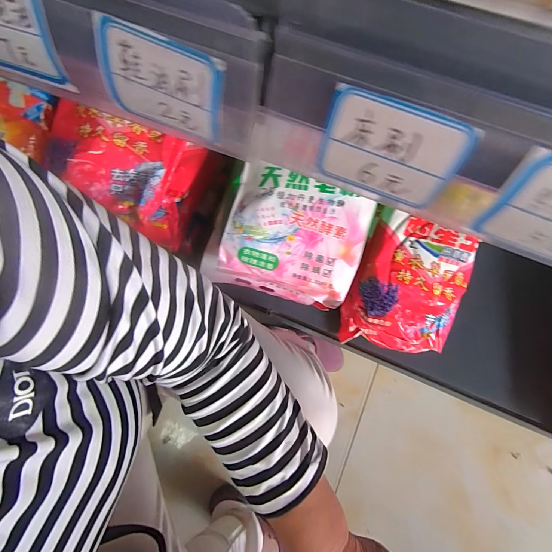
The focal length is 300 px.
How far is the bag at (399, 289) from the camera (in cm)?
54.6
